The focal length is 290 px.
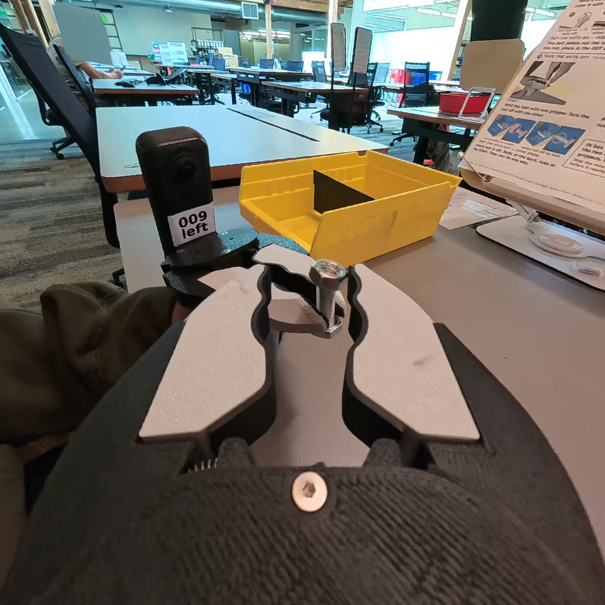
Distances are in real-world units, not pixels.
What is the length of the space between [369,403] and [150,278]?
1.294 ft

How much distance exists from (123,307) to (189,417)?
0.214m

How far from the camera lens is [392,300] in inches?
4.03

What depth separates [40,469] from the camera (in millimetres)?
268

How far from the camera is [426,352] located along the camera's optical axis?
83 millimetres

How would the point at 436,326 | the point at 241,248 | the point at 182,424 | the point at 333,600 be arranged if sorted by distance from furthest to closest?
the point at 241,248 > the point at 436,326 > the point at 182,424 > the point at 333,600

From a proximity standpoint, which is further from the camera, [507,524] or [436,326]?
[436,326]

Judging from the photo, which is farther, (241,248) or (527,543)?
(241,248)

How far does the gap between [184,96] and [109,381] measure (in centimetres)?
294.8

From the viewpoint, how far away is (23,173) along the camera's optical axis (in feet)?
9.384

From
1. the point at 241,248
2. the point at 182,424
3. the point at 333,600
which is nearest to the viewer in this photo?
the point at 333,600

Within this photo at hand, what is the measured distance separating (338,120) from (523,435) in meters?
3.818

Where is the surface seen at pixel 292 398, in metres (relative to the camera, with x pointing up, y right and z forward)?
(-0.083, -0.008, 0.266)

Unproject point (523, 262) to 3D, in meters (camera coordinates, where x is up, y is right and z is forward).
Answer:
(0.066, 0.354, 0.457)

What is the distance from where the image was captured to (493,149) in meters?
0.443

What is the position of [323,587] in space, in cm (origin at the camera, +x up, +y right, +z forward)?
(-3.9, 0.3, 4.3)

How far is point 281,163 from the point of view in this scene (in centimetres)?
48.8

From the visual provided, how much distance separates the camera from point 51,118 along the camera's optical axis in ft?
10.725

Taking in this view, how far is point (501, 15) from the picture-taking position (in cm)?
136.8

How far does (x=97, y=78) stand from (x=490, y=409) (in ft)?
12.612

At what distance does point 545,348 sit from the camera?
316mm

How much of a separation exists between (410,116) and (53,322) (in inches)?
91.04

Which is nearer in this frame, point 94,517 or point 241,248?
point 94,517
